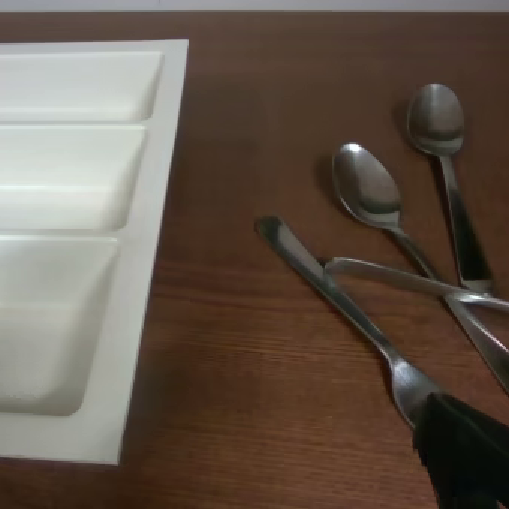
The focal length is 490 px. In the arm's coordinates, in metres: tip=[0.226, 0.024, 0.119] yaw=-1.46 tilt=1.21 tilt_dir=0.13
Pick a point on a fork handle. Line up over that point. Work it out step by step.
Fork handle: pixel (346, 300)
Spot straight below the gripper: below the image
Gap right in the image ≈ 0.083 m
Gap up in the image ≈ 0.122 m
Image right, in the arm's axes = (cos(yaw), sin(yaw)) = (cos(-1.46), sin(-1.46)) = (0.111, -0.994)
Image up, in the arm's axes = (-sin(yaw), cos(yaw)) = (0.994, 0.111)
Move = gap right × image right + gap up × image up = 0.083 × (0.111, -0.994) + 0.122 × (0.994, 0.111) = (0.130, -0.069) m
New position = tip + move = (0.226, 0.024) + (0.130, -0.069) = (0.356, -0.045) m
Distance to move = √(0.130² + (-0.069)²) = 0.147 m
Already lined up (within 0.02 m)? 0.147 ≥ 0.02, so no
